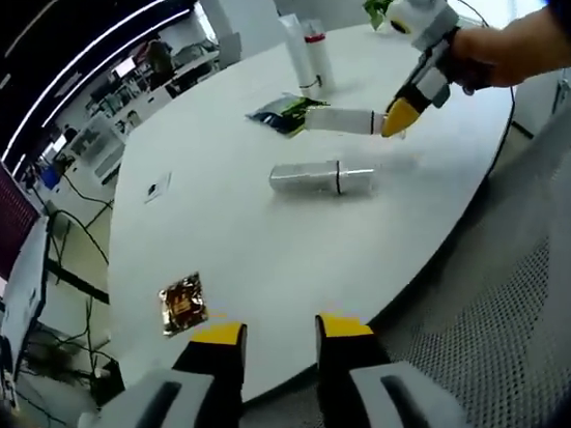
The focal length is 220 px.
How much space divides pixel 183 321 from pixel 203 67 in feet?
9.616

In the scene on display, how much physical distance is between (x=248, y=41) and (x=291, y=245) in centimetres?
300.2

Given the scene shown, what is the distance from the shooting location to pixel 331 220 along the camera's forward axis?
0.762 ft

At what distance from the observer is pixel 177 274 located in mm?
246

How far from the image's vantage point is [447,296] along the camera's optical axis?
0.498ft

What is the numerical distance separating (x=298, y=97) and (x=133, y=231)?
1.401 feet

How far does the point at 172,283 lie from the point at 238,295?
0.327 ft

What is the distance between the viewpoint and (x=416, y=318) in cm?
15.3

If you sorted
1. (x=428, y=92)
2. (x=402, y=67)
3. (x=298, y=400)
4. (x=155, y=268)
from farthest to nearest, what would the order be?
(x=402, y=67) > (x=155, y=268) > (x=428, y=92) > (x=298, y=400)

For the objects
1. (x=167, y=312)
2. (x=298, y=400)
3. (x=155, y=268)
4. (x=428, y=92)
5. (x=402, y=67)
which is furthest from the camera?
(x=402, y=67)

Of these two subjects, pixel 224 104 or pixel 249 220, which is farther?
pixel 224 104

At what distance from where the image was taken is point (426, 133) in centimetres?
27.0

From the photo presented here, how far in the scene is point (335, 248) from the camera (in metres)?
0.212

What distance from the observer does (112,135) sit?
51.28 inches

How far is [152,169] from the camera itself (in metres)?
0.447

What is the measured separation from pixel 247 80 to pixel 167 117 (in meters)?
0.338

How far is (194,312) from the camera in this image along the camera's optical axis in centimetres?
20.9

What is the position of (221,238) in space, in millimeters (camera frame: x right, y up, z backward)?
(-79, -30, -259)

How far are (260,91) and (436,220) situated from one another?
0.525 metres

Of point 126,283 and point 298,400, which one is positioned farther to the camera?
point 126,283

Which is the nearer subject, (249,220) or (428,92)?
(428,92)

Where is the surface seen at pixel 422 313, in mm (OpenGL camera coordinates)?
(124, -89, -154)

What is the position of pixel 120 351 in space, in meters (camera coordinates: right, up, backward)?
(-0.229, -0.192, -0.192)
